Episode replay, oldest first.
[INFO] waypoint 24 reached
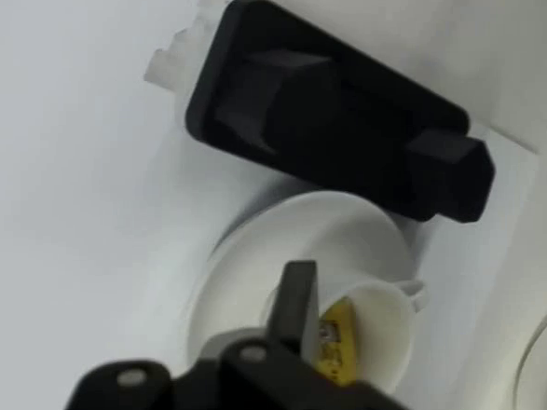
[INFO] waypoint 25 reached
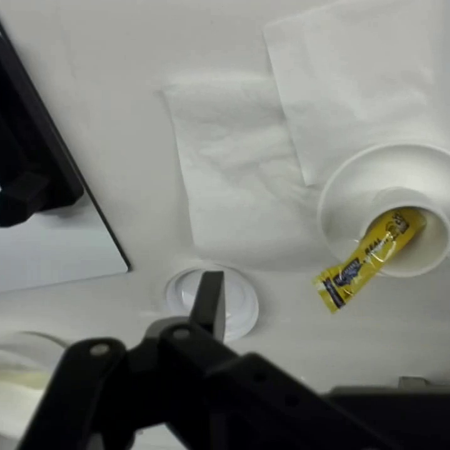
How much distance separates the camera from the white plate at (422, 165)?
It's roughly 33.9 centimeters from the lens.
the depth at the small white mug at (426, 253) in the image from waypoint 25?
Roughly 33.3 centimeters.
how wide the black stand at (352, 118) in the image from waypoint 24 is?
roughly 6.1 centimeters
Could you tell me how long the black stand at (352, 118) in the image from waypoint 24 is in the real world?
It's 13.5 centimeters long.
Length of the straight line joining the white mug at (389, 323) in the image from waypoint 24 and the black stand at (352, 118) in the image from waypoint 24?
My estimate is 9.1 centimeters.
